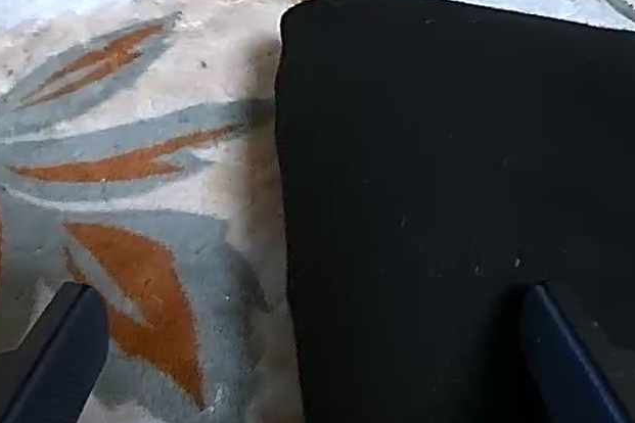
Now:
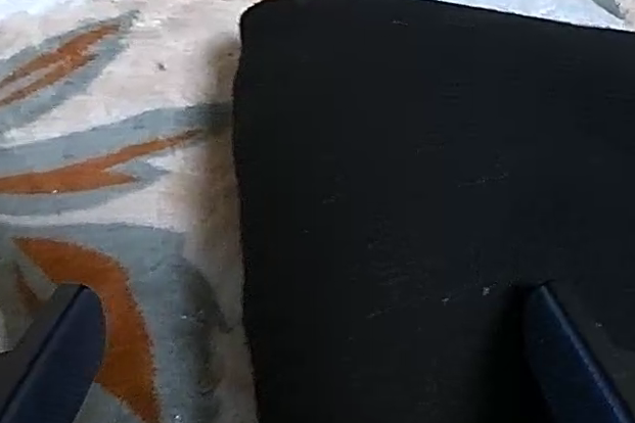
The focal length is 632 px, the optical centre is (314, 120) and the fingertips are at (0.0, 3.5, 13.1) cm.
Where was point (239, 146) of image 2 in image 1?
[281, 139]
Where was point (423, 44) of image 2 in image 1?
[450, 43]
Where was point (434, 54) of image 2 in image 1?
[463, 54]
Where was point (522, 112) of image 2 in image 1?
[544, 109]
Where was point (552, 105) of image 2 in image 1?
[572, 102]
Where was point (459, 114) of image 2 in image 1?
[487, 110]
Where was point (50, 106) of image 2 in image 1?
[99, 100]
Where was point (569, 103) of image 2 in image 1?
[588, 101]
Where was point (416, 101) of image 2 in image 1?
[447, 97]
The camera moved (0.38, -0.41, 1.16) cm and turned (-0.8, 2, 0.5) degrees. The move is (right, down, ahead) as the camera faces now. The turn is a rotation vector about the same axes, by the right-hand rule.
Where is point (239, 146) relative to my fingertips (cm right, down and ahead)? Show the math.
Same point in image 1: (281, 139)
Lens distortion: small
Without the rotation = (281, 139) rotated by (0.8, -2, -0.5) degrees = (259, 131)
Shift in x = 259 - 239 = 20 px
Pixels from centre = 259 - 314 = -55 px
Depth = (focal length * move right - pixels from centre * move ahead) / shift = (632 * 0.38 - (-55) * 1.16) / 20 = (240.16 - (-63.8)) / 20 = 303.96 / 20 = 15.2 cm
Right of the camera = (x - centre x) * depth / focal length = (239 - 314) * 15.2 / 632 = -1.8 cm
Down from the camera = (y - centre y) * depth / focal length = (146 - 120) * 15.2 / 632 = 0.6 cm
From the fingertips = (right, down, depth) - fingertips = (-1.8, 0.6, 15.2) - (0.0, 3.5, 13.1) = (-1.8, -2.9, 2.1) cm
Between the fingers? no
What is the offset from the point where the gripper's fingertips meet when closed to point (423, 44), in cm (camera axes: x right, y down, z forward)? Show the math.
Same point in image 1: (450, 43)
Lens distortion: small
Without the rotation = (450, 43) rotated by (0.8, -2, -0.5) degrees = (427, 34)
Shift in y = 34 - 44 = -10 px
Pixels from centre = 34 - 120 = -86 px
Depth = (focal length * move down - pixels from centre * move ahead) / shift = (632 * (-0.41) - (-86) * 1.16) / (-10) = (-259.12 - (-99.76)) / (-10) = -159.36 / (-10) = 15.9 cm
Right of the camera = (x - centre x) * depth / focal length = (423 - 314) * 15.9 / 632 = 2.7 cm
Down from the camera = (y - centre y) * depth / focal length = (44 - 120) * 15.9 / 632 = -1.9 cm
From the fingertips = (right, down, depth) - fingertips = (2.7, -1.9, 15.9) - (0.0, 3.5, 13.1) = (2.7, -5.4, 2.8) cm
Between the fingers? no
